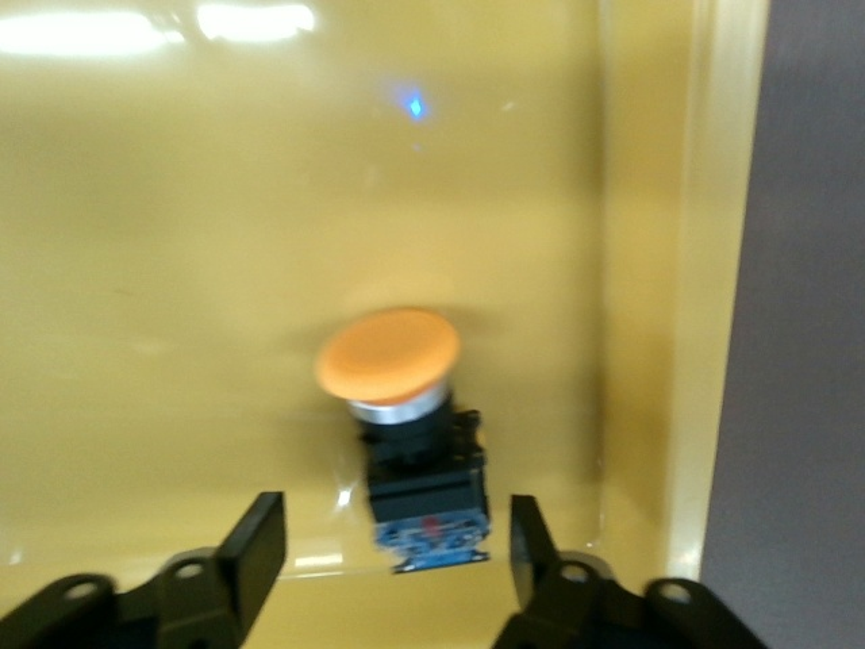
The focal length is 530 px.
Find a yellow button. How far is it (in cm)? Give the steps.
Location: (395, 352)
Edges: (325, 388), (451, 325)
Span in pixels = √((451 − 325)² + (388 − 325)²) = 141 px
Physical span ≈ 3.9 cm
Distance from the camera = focal length × physical span / span in pixels = 530 × 3.9 / 141 = 14.7 cm
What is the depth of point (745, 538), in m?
0.199
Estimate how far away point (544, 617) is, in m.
0.095
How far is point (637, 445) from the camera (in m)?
0.165
